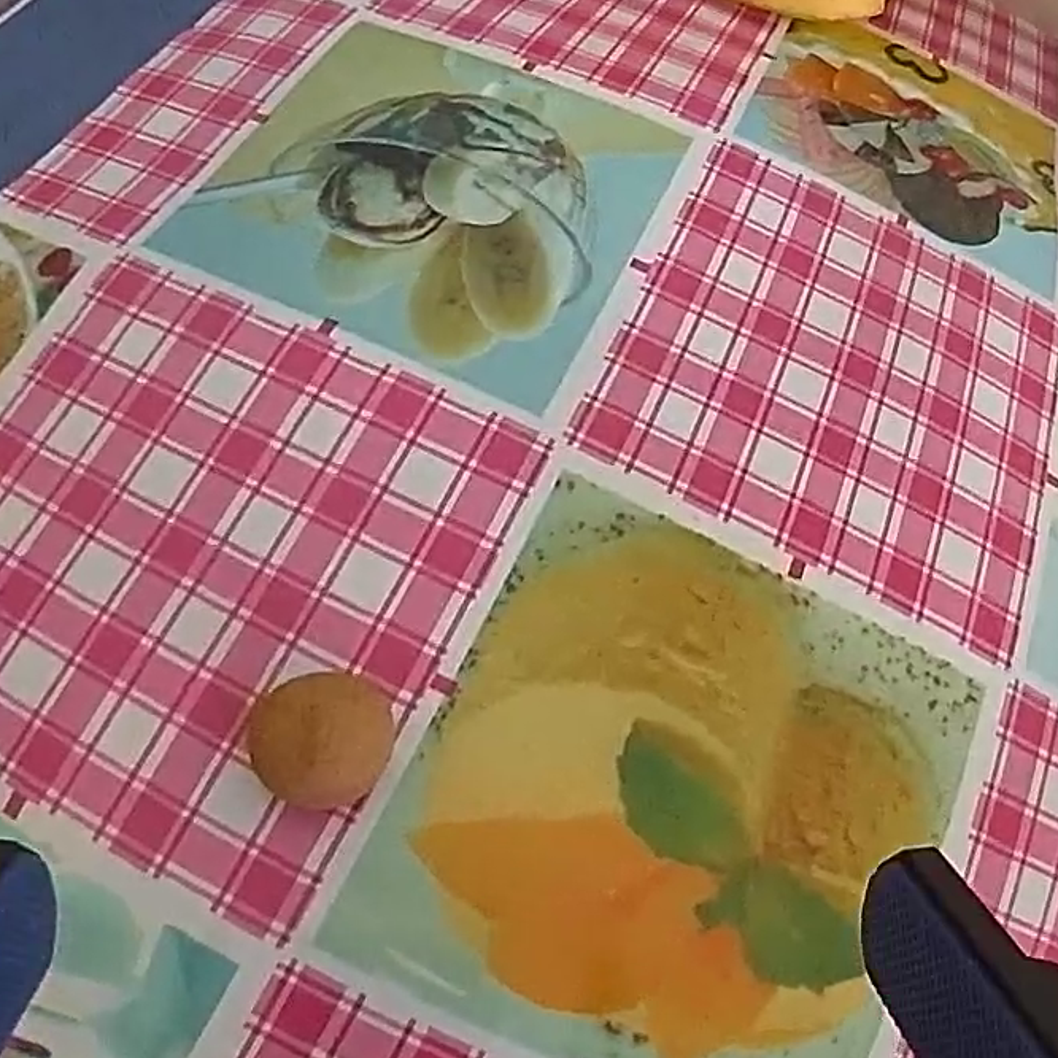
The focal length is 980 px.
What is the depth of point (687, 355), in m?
0.232
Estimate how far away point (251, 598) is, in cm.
19.9
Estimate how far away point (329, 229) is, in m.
0.240
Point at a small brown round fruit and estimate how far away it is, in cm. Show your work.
Position in the image: (320, 736)
Edges: (245, 713), (388, 761)
Size in the image = √((388 − 245)² + (761 − 713)²) = 151 px
Real size ≈ 2.7 cm
Depth = focal length × real size ÷ size in the image = 980 × 2.7 ÷ 151 = 17.5 cm
